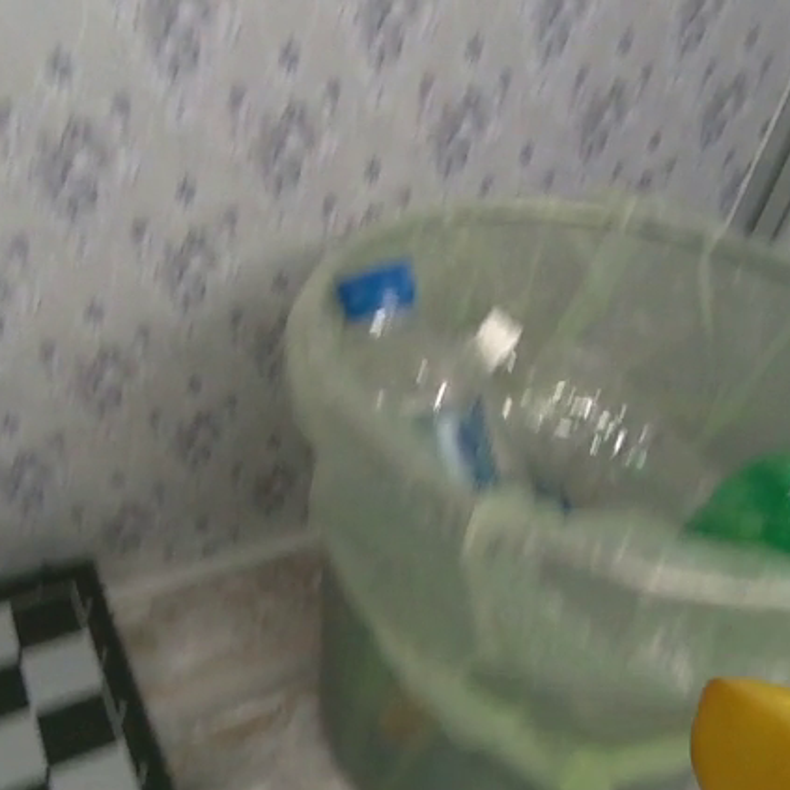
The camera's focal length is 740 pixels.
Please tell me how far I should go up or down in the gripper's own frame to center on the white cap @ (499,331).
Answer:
The gripper should go 1.6 inches down.
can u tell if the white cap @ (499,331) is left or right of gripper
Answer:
Hmm, right.
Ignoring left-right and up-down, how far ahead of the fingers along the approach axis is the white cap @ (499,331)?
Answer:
12.4 inches ahead.
